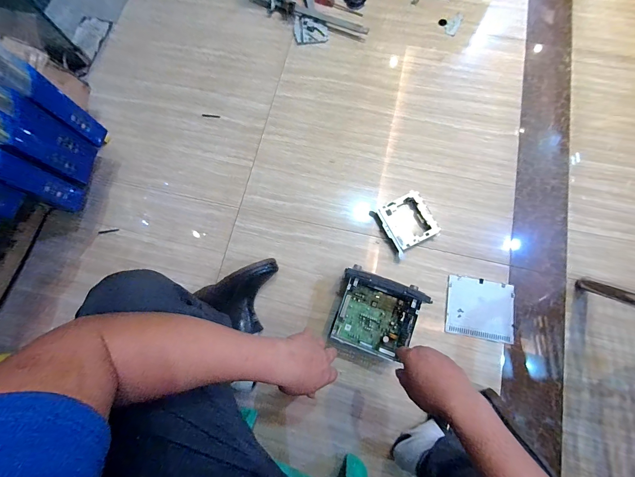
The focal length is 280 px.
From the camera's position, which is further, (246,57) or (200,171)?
(246,57)

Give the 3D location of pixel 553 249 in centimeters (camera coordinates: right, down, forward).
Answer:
(67.1, 3.1, 80.0)

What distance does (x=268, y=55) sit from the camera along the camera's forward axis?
101.1 centimetres

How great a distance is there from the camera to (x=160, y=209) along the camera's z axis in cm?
86.9

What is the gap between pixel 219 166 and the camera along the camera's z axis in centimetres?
90.3

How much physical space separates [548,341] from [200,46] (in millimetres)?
1455

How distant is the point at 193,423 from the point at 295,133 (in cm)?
82.2

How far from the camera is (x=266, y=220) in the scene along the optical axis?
33.69 inches

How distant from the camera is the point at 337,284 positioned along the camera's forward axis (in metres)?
0.795

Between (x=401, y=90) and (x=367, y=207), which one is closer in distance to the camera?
(x=367, y=207)

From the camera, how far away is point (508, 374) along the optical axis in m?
0.728

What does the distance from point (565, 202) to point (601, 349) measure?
1.331ft

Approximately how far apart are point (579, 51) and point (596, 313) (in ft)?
2.825

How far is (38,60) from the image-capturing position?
74.8 centimetres

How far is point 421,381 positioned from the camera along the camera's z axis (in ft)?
1.220

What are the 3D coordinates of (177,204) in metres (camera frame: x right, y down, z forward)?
(-0.434, -0.105, 0.870)

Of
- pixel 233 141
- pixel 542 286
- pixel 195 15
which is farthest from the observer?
pixel 195 15

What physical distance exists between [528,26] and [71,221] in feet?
5.457

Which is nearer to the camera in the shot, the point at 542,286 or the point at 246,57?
the point at 542,286

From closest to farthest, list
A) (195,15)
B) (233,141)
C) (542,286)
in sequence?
(542,286) → (233,141) → (195,15)

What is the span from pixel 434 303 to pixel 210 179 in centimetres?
77.1

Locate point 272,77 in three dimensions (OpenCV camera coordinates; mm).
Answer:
(-160, -563, 987)

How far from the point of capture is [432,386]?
1.171ft
